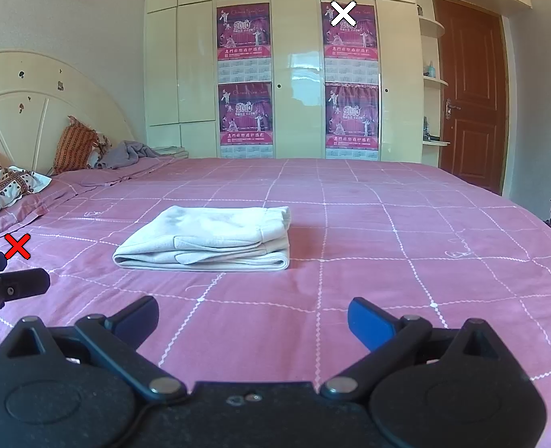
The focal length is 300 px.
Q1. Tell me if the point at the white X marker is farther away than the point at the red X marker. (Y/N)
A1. Y.

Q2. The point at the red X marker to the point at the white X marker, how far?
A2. 2.25 m.

